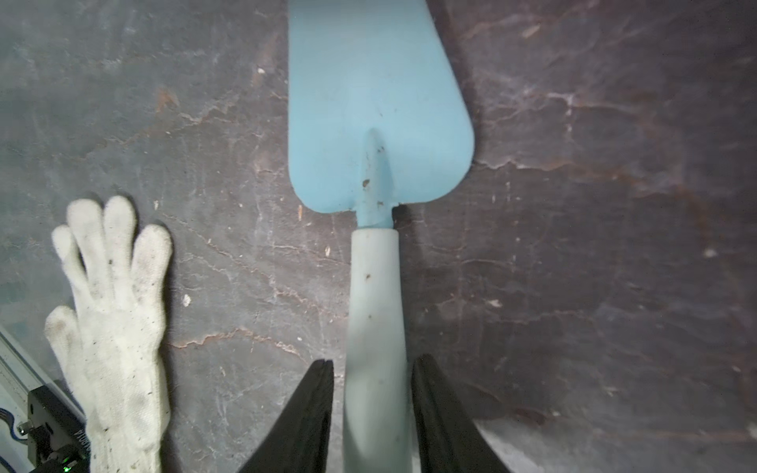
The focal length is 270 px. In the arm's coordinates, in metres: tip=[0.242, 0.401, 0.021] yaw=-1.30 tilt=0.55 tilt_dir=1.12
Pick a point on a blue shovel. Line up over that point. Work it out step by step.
Blue shovel: at (382, 130)
Going straight down, the gripper lands at: (386, 361)
Offset right in the picture ~ 0.001 m
Offset up in the picture ~ 0.082 m
Picture right, in the arm's axes = (cos(yaw), sin(yaw)) = (cos(-1.30), sin(-1.30)) = (0.267, -0.964)
Picture up, in the arm's axes = (-sin(yaw), cos(yaw)) = (0.964, 0.267)
Move = offset right * picture right + offset up * picture up = 0.001 * (0.267, -0.964) + 0.082 * (0.964, 0.267) = (0.079, 0.021) m
Goal = tip + move = (0.242, 0.401) + (0.079, 0.021) = (0.321, 0.422) m
Distance to move = sqrt(0.079**2 + 0.021**2) = 0.082 m
Already lined up (within 0.02 m)? 0.082 >= 0.02, so no
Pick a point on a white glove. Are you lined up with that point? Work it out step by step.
White glove: at (103, 339)
Going straight down, the gripper lands at: (386, 361)
Offset right in the picture ~ -0.213 m
Offset up in the picture ~ -0.034 m (measured parallel to the ground, though from here the point appears above the landing spot)
Picture right, in the arm's axes = (cos(yaw), sin(yaw)) = (cos(-1.30), sin(-1.30)) = (0.267, -0.964)
Picture up, in the arm's axes = (-sin(yaw), cos(yaw)) = (0.964, 0.267)
Move = offset right * picture right + offset up * picture up = -0.213 * (0.267, -0.964) + (-0.034) * (0.964, 0.267) = (-0.090, 0.196) m
Goal = tip + move = (0.242, 0.401) + (-0.090, 0.196) = (0.152, 0.597) m
Distance to move = sqrt((-0.090)**2 + 0.196**2) = 0.216 m
Lined up (within 0.02 m)? 0.216 >= 0.02, so no
